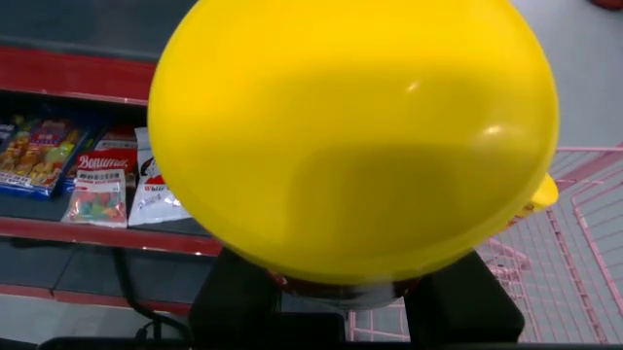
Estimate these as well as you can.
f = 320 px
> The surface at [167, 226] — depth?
The surface at [167, 226] sits about 64.8 centimeters away.
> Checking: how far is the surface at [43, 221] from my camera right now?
Roughly 63.6 centimeters.
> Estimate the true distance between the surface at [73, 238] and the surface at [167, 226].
roughly 19.8 centimeters
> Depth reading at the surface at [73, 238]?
65.5 centimeters.
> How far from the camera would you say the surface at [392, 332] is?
The depth is 98.3 centimeters.
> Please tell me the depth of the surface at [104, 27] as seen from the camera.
Approximately 31.6 centimeters.
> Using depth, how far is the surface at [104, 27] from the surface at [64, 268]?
Just about 95.2 centimeters.
